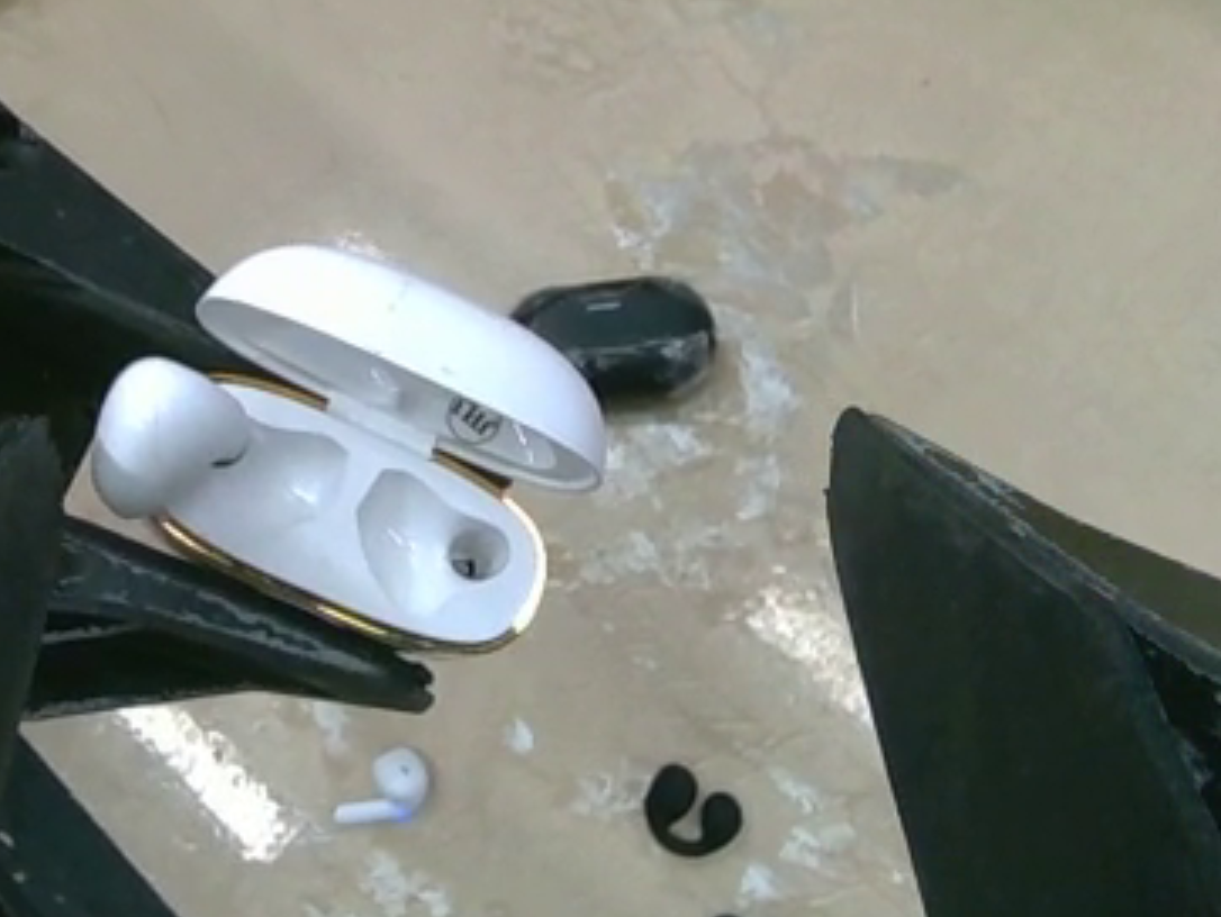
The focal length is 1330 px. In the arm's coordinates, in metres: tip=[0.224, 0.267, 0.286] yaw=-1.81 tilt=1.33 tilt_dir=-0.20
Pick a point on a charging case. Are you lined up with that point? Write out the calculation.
Charging case: pixel (413, 399)
Where the gripper would land if lowered vertically: (468, 489)
Error right in the image ≈ -0.005 m
Error up in the image ≈ 0.008 m
Image right, in the arm's axes = (cos(yaw), sin(yaw)) = (cos(-1.81), sin(-1.81)) = (-0.237, -0.972)
Image up, in the arm's axes = (-sin(yaw), cos(yaw)) = (0.972, -0.237)
Move = error right × image right + error up × image up = -0.005 × (-0.237, -0.972) + 0.008 × (0.972, -0.237) = (0.009, 0.003) m
New position = tip + move = (0.224, 0.267) + (0.009, 0.003) = (0.233, 0.270) m
Distance to move = √(0.009² + 0.003²) = 0.009 m
Lined up (within 0.02 m)? 0.009 < 0.02, so yes
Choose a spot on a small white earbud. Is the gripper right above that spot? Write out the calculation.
Small white earbud: pixel (173, 429)
Where the gripper would land if lowered vertically: (468, 489)
Error right in the image ≈ -0.029 m
Error up in the image ≈ 0.001 m
Image right, in the arm's axes = (cos(yaw), sin(yaw)) = (cos(-1.81), sin(-1.81)) = (-0.237, -0.972)
Image up, in the arm's axes = (-sin(yaw), cos(yaw)) = (0.972, -0.237)
Move = error right × image right + error up × image up = -0.029 × (-0.237, -0.972) + 0.001 × (0.972, -0.237) = (0.008, 0.028) m
New position = tip + move = (0.224, 0.267) + (0.008, 0.028) = (0.232, 0.295) m
Distance to move = √(0.008² + 0.028²) = 0.029 m
Lined up (within 0.02 m)? 0.029 ≥ 0.02, so no
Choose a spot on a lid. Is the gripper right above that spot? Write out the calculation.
Lid: pixel (338, 321)
Where the gripper would land if lowered vertically: (468, 489)
Error right in the image ≈ -0.010 m
Error up in the image ≈ 0.013 m
Image right, in the arm's axes = (cos(yaw), sin(yaw)) = (cos(-1.81), sin(-1.81)) = (-0.237, -0.972)
Image up, in the arm's axes = (-sin(yaw), cos(yaw)) = (0.972, -0.237)
Move = error right × image right + error up × image up = -0.010 × (-0.237, -0.972) + 0.013 × (0.972, -0.237) = (0.015, 0.007) m
New position = tip + move = (0.224, 0.267) + (0.015, 0.007) = (0.239, 0.274) m
Distance to move = √(0.015² + 0.007²) = 0.017 m
Lined up (within 0.02 m)? 0.017 < 0.02, so yes
